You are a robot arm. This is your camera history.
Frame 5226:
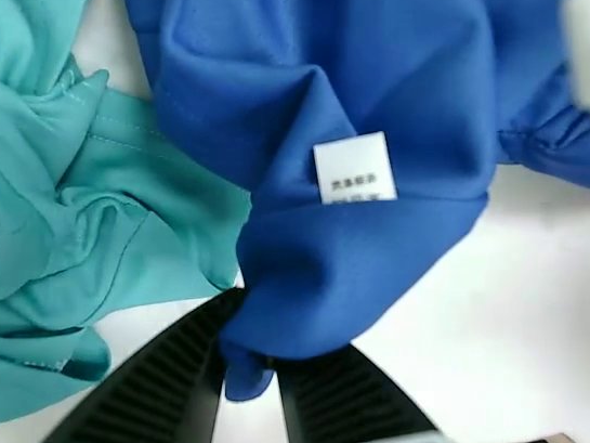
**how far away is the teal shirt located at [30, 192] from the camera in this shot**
roughly 0.139m

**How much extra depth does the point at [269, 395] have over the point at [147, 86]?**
roughly 0.044m

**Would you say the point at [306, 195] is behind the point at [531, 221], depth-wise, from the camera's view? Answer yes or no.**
no

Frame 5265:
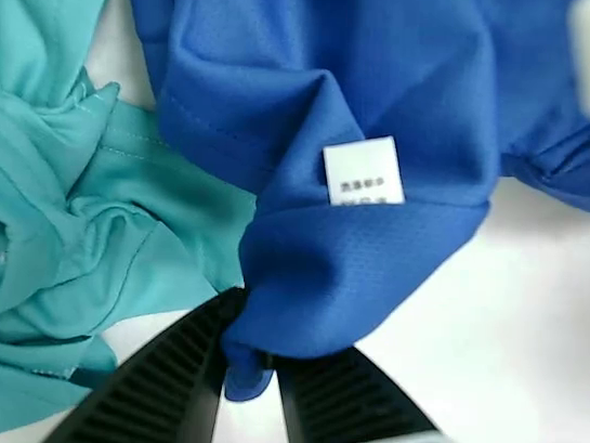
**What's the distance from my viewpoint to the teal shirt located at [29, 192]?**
roughly 0.137m

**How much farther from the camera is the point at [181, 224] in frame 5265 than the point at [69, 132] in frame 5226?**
0.025m

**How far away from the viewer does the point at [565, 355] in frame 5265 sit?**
roughly 0.194m

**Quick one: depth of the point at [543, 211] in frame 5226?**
roughly 0.176m

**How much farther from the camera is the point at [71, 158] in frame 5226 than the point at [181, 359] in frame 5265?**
0.053m

